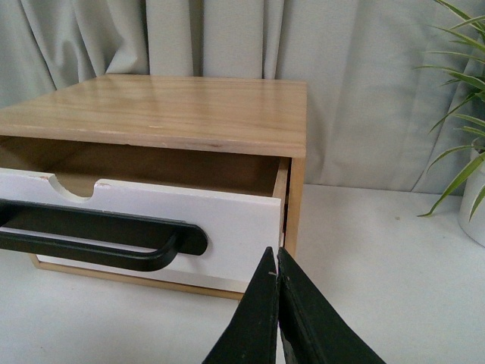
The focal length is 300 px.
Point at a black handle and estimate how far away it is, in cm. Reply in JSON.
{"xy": [169, 236], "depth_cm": 22.0}
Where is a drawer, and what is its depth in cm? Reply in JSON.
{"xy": [214, 202], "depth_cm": 20.6}
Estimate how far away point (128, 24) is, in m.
0.482
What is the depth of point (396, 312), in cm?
35.8
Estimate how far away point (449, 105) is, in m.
0.480
